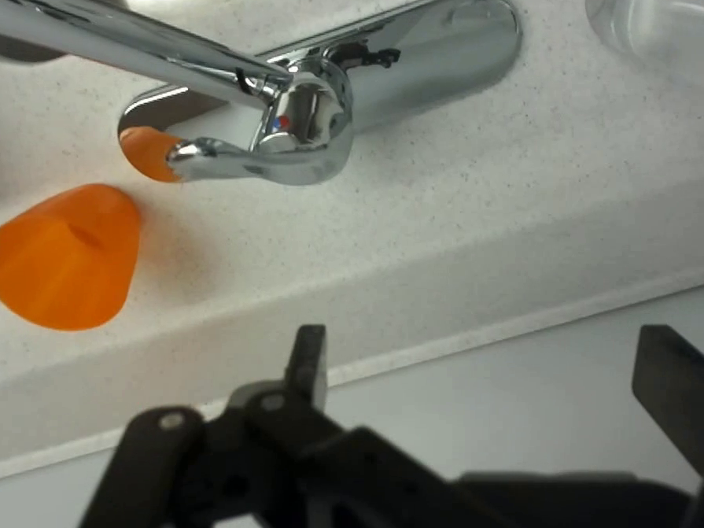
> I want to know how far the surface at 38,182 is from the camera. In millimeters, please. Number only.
389
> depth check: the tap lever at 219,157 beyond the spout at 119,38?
no
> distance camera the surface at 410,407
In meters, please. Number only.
0.44
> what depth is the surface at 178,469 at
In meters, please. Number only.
0.10
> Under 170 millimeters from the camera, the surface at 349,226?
no
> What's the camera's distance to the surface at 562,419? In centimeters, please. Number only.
39
